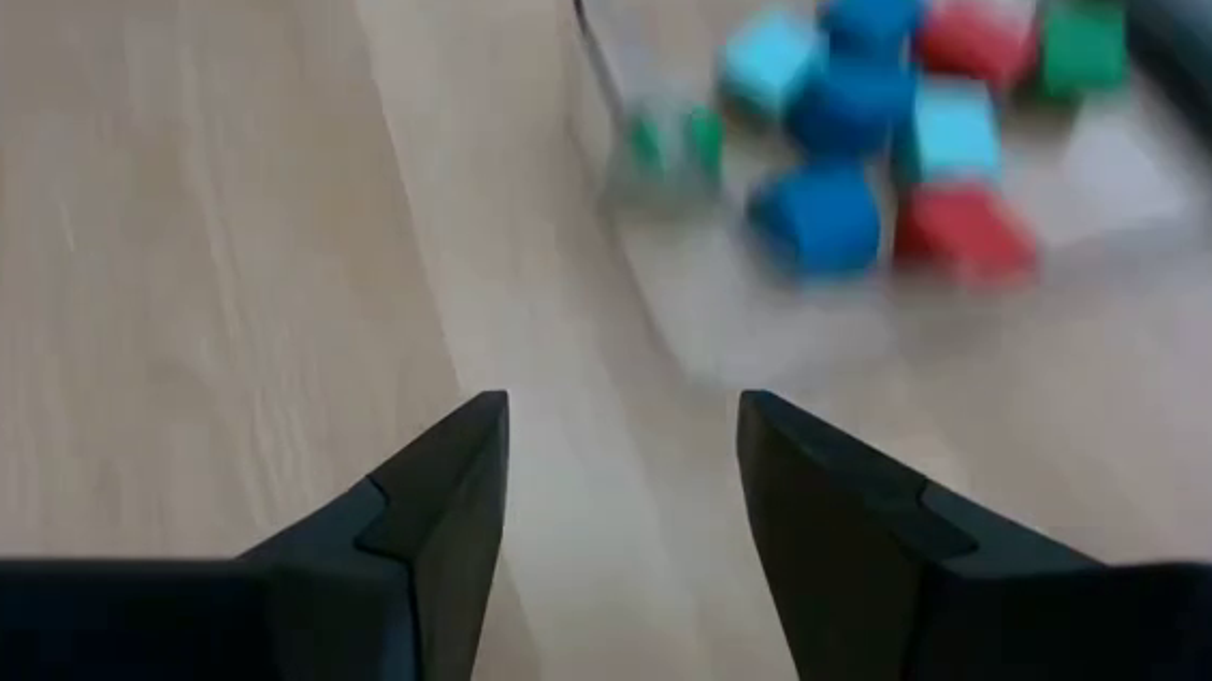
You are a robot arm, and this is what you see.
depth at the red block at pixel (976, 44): 257 mm
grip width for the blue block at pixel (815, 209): 41 mm
